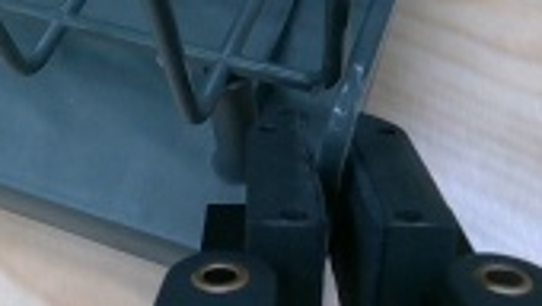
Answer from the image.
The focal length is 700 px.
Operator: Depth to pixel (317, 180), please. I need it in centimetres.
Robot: about 8.5 cm
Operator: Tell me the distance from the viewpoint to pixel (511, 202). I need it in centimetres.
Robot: about 14.1 cm
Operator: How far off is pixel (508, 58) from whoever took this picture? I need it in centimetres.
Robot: about 15.7 cm
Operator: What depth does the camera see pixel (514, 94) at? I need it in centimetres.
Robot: about 15.3 cm
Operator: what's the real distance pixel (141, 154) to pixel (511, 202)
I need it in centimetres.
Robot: about 7.5 cm
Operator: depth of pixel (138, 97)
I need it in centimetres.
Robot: about 12.5 cm
